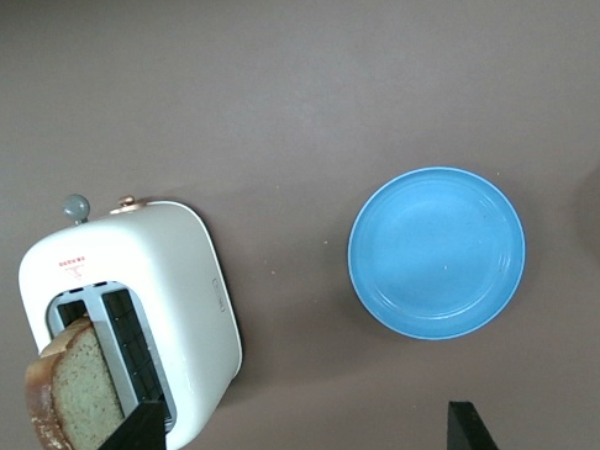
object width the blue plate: 0.198 metres
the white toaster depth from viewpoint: 0.408 metres
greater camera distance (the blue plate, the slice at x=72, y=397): the blue plate
